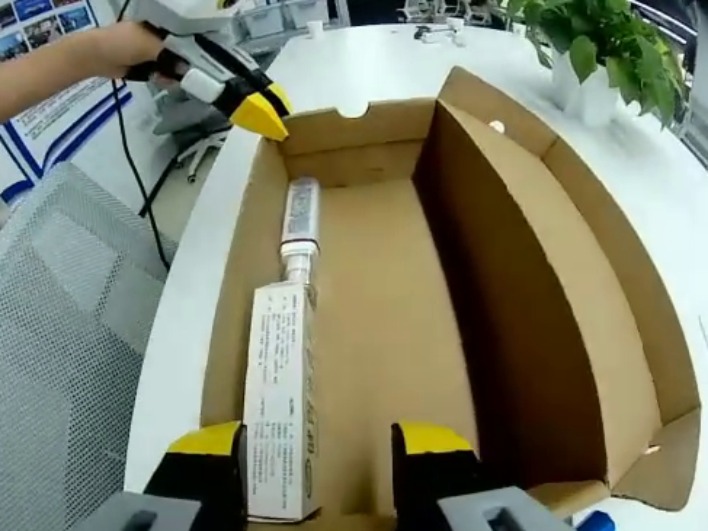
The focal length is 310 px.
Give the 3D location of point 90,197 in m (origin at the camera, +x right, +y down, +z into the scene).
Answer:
(-0.251, -0.075, 0.211)

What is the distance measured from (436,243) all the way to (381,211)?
0.061 m

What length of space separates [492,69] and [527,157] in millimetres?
531

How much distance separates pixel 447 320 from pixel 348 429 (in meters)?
0.098

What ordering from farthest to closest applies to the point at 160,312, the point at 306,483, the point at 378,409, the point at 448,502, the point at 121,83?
the point at 121,83
the point at 160,312
the point at 378,409
the point at 306,483
the point at 448,502

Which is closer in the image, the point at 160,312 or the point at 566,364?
the point at 566,364

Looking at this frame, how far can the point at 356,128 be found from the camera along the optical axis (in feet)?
0.837

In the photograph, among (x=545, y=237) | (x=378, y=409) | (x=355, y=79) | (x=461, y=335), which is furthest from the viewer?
(x=355, y=79)

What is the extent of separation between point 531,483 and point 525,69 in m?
0.900

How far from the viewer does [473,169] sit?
195mm

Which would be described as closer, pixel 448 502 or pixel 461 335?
pixel 448 502

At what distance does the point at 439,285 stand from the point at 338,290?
7.6 cm

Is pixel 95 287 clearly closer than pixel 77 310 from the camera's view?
No

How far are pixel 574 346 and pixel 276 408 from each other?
0.131m

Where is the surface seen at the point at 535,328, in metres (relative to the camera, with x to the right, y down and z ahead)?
(0.092, 0.029, 0.132)

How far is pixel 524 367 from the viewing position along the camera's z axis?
0.454 ft

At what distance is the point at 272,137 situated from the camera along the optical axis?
8.97 inches

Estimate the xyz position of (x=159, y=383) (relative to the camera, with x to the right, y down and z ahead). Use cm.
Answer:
(-15.2, 9.2, 19.3)

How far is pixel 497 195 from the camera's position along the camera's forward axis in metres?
0.167

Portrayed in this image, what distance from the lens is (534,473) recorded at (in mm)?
106

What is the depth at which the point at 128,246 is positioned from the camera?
0.816 ft

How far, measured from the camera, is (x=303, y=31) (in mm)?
1651

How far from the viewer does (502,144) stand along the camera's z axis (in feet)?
0.740
